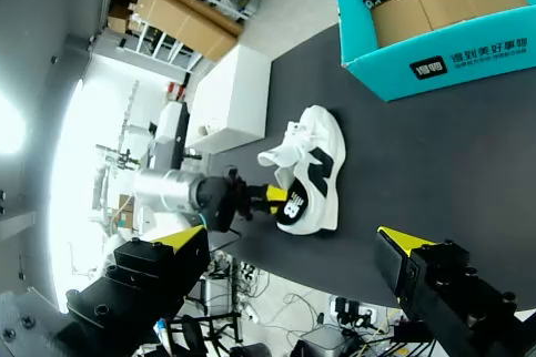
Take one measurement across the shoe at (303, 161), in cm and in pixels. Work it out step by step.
Physical span ≈ 24.1 cm
Edge pixels: (292, 122), (324, 229)
Apparent span = √((324 − 292)² + (229 − 122)²) = 112 px
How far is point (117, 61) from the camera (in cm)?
375.3
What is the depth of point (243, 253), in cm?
69.9
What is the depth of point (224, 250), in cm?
79.0
